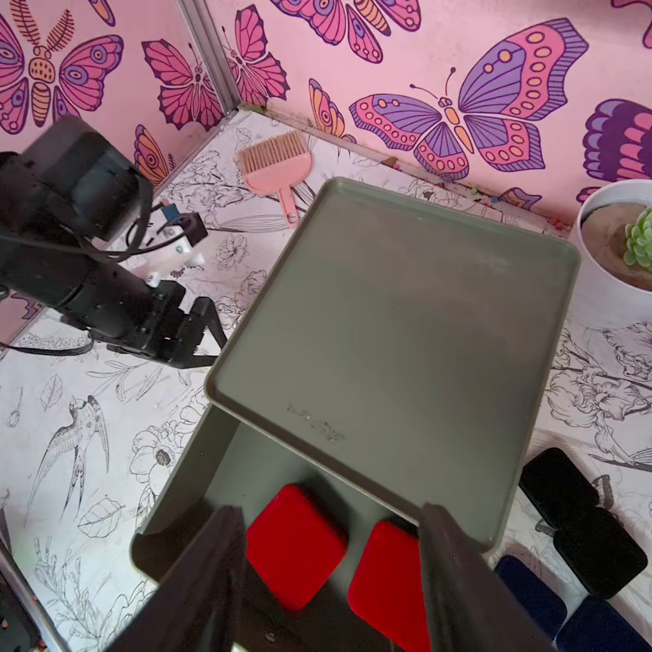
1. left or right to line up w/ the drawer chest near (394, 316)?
Right
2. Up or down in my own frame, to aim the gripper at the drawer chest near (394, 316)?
Down
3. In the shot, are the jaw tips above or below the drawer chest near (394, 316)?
Below
